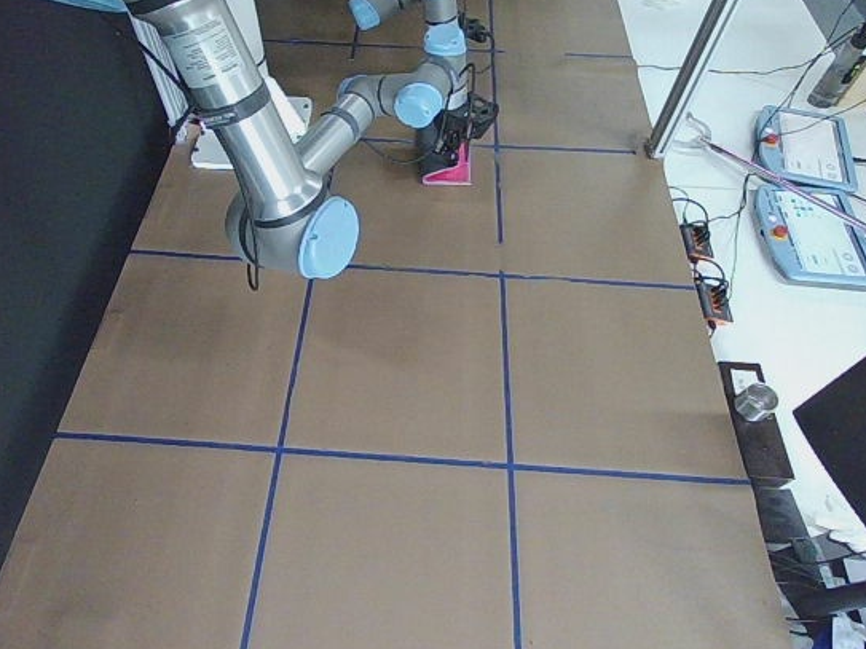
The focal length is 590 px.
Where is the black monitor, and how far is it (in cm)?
(855, 423), 87.9 cm
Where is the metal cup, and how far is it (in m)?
(755, 402), 1.077 m
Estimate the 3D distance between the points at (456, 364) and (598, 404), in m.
0.27
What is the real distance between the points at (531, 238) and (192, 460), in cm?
81.7
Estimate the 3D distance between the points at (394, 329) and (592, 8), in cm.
130.9
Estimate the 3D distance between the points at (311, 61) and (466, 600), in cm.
138.7
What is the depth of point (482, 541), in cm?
93.7
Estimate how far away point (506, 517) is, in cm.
95.7
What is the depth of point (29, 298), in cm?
107.5
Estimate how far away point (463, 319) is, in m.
1.17
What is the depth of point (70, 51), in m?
1.12
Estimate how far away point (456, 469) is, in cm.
100.0
